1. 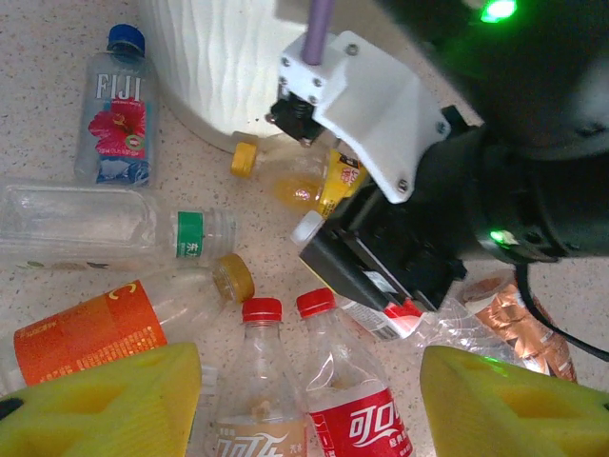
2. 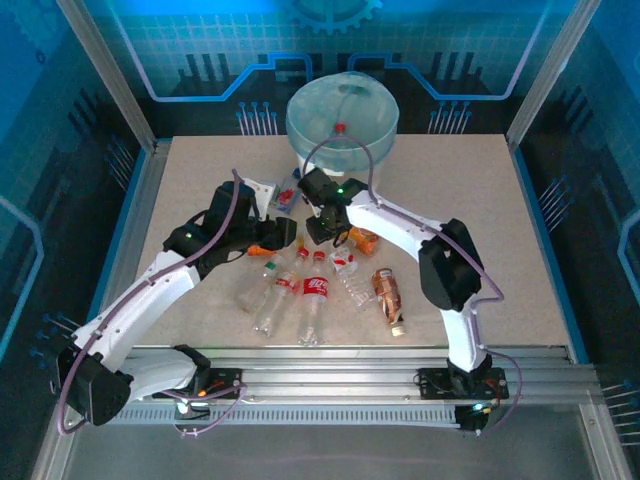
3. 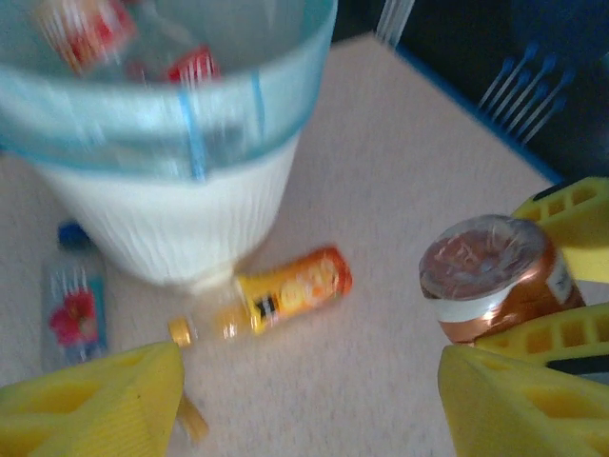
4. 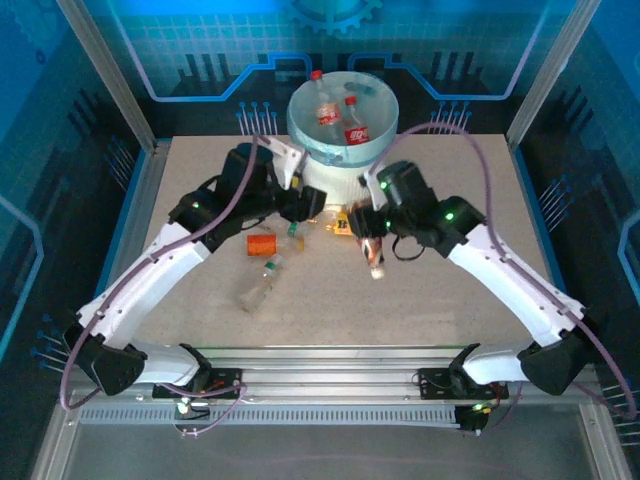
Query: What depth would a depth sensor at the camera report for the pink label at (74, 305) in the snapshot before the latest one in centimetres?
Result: 35.2
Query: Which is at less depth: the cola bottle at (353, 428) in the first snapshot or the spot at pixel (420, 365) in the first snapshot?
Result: cola bottle at (353, 428) in the first snapshot
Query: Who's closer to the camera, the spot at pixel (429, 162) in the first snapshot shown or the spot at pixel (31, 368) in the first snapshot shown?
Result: spot at pixel (429, 162) in the first snapshot shown
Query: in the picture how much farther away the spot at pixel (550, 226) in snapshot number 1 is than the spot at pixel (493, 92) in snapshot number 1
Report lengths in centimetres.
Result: 3.4
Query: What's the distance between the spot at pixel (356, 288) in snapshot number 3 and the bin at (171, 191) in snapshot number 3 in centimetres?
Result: 29.7
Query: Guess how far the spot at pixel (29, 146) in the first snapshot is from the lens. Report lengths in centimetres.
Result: 31.2
